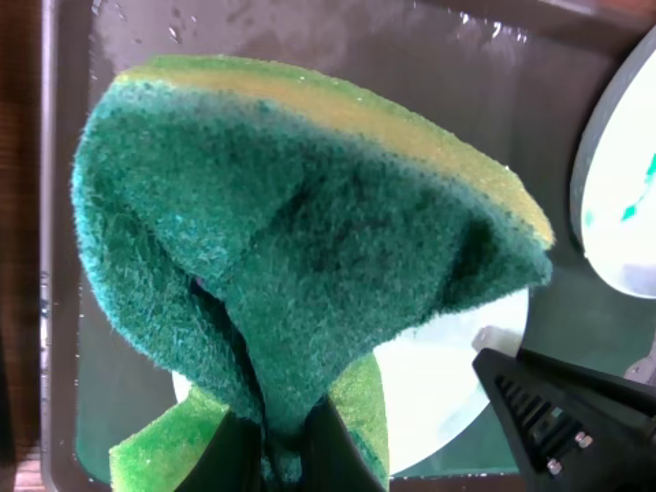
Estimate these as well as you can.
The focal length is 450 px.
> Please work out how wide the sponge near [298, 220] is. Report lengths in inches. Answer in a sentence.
A grasp on the sponge near [298, 220] requires a jaw opening of about 2.3in.
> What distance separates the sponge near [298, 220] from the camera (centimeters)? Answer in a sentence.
From the viewpoint of this photo, the sponge near [298, 220] is 6.5cm away.
